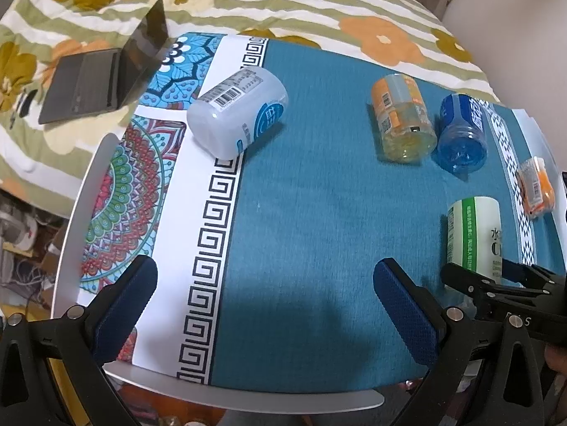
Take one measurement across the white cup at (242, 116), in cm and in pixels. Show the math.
Physical size ≈ 5.7 cm
Opposite edges: (215, 85), (260, 136)
Size in pixels = sqrt((260 - 215)^2 + (136 - 85)^2) = 68 px
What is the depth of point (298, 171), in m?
0.24
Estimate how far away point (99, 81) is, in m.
0.51
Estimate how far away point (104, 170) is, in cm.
20.3
